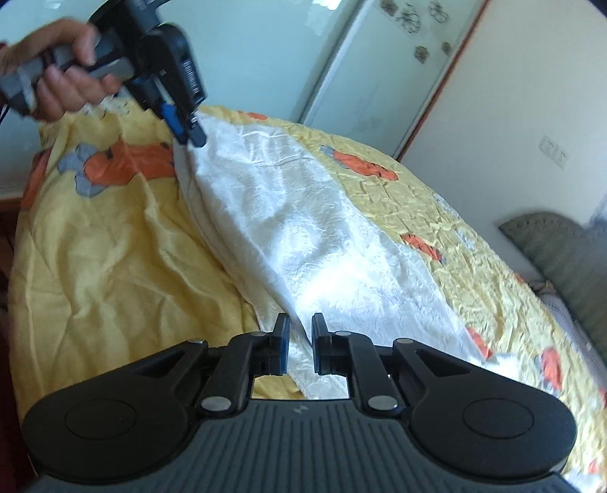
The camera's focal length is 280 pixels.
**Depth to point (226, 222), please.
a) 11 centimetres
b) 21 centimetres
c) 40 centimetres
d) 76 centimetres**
b

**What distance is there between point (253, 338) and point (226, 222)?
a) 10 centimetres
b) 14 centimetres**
b

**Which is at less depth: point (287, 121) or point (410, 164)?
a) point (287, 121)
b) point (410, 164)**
a

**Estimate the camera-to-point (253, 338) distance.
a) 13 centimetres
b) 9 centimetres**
b

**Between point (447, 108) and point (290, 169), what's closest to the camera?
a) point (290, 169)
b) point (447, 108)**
a

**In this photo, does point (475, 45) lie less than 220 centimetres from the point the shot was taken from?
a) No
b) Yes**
b

